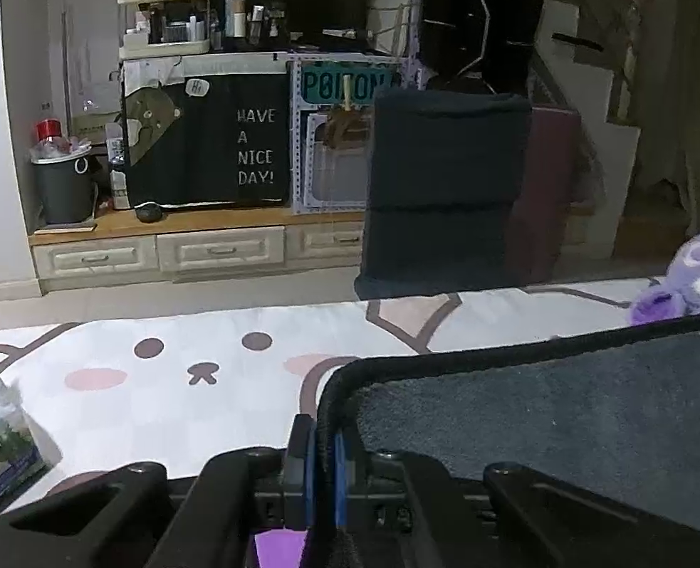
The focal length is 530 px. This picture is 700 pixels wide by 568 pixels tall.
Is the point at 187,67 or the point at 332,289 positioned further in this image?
the point at 332,289

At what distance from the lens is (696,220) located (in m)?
2.508

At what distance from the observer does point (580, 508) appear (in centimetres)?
7.9

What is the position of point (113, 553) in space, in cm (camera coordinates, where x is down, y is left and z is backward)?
(3.9, 3.5, -6.5)

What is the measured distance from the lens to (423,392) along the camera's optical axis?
18.2 centimetres

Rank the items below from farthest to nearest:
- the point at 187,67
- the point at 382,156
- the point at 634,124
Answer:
the point at 634,124 → the point at 187,67 → the point at 382,156

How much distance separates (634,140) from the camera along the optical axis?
2181 mm

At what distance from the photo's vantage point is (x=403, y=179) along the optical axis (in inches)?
42.77

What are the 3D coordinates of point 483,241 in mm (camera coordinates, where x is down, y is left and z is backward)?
(-102, -320, -1245)

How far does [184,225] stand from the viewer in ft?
6.283

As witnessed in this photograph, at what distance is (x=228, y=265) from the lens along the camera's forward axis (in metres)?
2.008

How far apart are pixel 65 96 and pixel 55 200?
19.72 inches

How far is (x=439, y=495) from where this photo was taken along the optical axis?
85mm

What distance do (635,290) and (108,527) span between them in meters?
0.601

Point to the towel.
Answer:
(578, 426)

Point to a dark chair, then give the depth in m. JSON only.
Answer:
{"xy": [443, 191], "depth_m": 1.139}

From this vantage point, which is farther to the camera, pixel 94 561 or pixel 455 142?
pixel 455 142

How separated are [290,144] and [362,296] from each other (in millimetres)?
939

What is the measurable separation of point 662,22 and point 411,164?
2.343 metres
